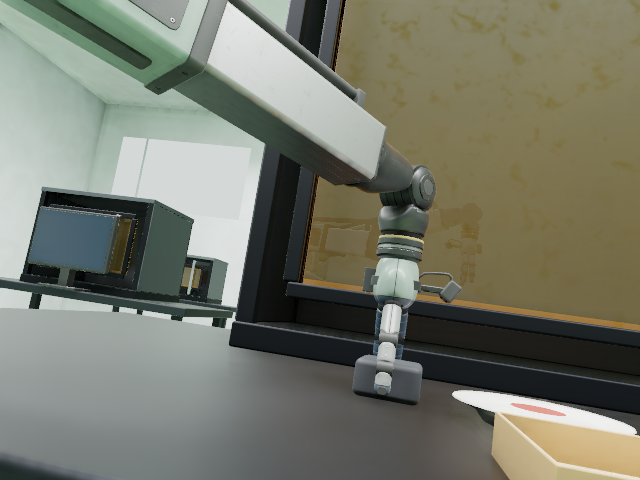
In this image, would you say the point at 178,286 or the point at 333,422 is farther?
the point at 178,286

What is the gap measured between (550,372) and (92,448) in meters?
0.781

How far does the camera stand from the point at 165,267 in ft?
10.404

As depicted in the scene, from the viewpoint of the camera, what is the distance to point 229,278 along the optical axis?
648.2 cm

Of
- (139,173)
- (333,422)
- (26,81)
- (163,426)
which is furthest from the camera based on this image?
(139,173)

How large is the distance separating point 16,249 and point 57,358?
251.81 inches

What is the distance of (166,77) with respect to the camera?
16.04 inches

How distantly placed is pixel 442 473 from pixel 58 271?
351.4 cm

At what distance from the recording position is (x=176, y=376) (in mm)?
521

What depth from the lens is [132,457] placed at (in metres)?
0.260

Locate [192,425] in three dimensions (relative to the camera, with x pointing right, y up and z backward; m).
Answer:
(-0.091, -0.132, -0.339)

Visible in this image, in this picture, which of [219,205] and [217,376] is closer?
[217,376]

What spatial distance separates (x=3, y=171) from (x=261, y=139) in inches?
246.99

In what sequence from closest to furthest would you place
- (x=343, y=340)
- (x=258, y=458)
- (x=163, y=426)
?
(x=258, y=458) < (x=163, y=426) < (x=343, y=340)

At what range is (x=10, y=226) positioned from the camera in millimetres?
5764

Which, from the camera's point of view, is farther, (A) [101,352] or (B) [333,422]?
(A) [101,352]

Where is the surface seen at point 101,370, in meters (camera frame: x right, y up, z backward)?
(-0.226, -0.135, -0.492)

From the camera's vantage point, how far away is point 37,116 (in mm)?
5967

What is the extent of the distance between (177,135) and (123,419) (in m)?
7.118

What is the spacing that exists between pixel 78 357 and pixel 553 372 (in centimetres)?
74.5

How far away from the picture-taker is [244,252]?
651.2 centimetres

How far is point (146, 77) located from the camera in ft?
1.379

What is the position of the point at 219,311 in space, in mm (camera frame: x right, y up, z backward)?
(-662, -471, -3135)
